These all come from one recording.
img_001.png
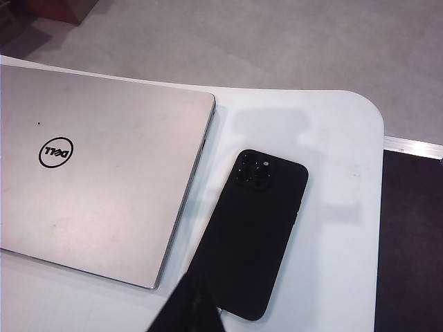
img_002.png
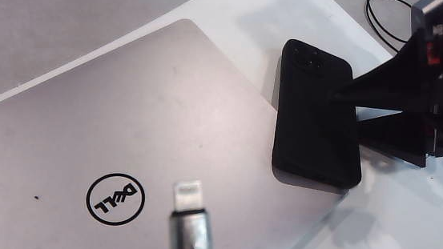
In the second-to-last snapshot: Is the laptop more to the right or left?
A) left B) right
A)
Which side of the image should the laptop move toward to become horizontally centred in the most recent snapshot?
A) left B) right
B)
